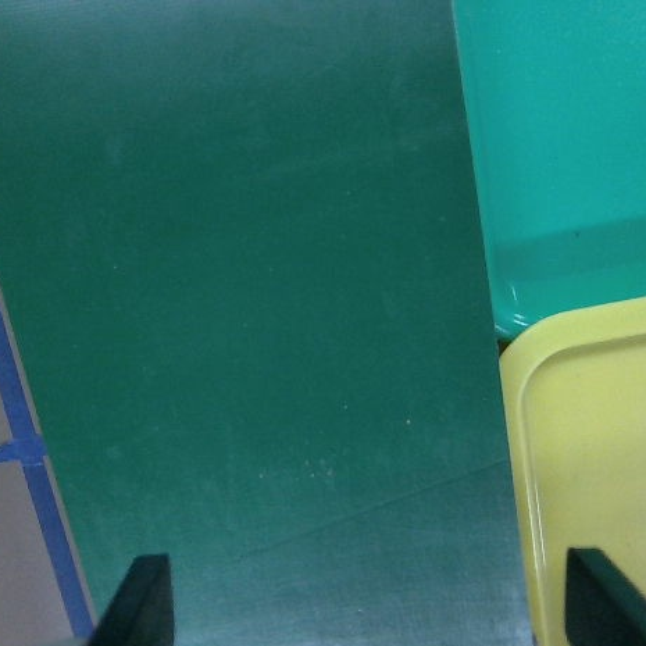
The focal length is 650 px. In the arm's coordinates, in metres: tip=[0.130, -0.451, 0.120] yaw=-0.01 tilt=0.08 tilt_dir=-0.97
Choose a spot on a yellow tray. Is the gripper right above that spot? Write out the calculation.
Yellow tray: pixel (634, 395)
Spot straight below the gripper: (344, 476)
Error right in the picture ≈ 0.135 m
Error up in the picture ≈ 0.005 m
Picture right, in the arm's axes = (cos(yaw), sin(yaw)) = (cos(-0.01), sin(-0.01)) = (1.000, -0.010)
Picture up, in the arm's axes = (-sin(yaw), cos(yaw)) = (0.010, 1.000)
Move = error right * picture right + error up * picture up = 0.135 * (1.000, -0.010) + 0.005 * (0.010, 1.000) = (0.135, 0.004) m
Target = tip + move = (0.130, -0.451) + (0.135, 0.004) = (0.265, -0.447) m
Length of the move = sqrt(0.135^2 + 0.004^2) = 0.135 m
Lined up (within 0.02 m)? 0.135 >= 0.02, so no
